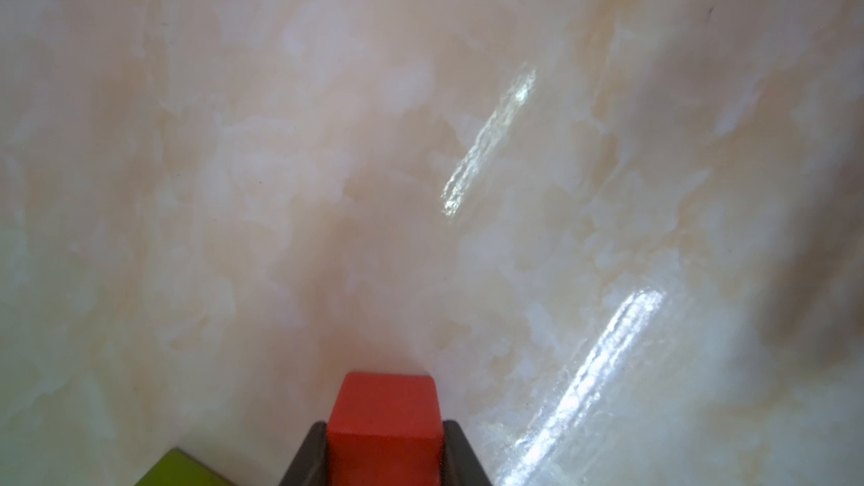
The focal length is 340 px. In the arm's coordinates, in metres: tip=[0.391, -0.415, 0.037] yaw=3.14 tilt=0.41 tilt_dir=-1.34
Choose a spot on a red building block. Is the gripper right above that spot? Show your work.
Red building block: pixel (383, 452)
Going straight down, the gripper lands at: (385, 437)
Offset right in the picture ≈ 0.001 m
Offset up in the picture ≈ 0.005 m, ignoring height (the point only appears below the landing spot because of the viewpoint)
Picture right, in the arm's axes = (cos(yaw), sin(yaw)) = (cos(3.14), sin(3.14)) = (-1.000, 0.002)
Picture up, in the arm's axes = (-sin(yaw), cos(yaw)) = (-0.002, -1.000)
Move = offset right * picture right + offset up * picture up = 0.001 * (-1.000, 0.002) + 0.005 * (-0.002, -1.000) = (-0.001, -0.005) m
New position = tip + move = (0.391, -0.415) + (-0.001, -0.005) = (0.390, -0.420) m
Distance to move = sqrt((-0.001)^2 + (-0.005)^2) = 0.005 m
Lined up (within 0.02 m)? 0.005 < 0.02, so yes
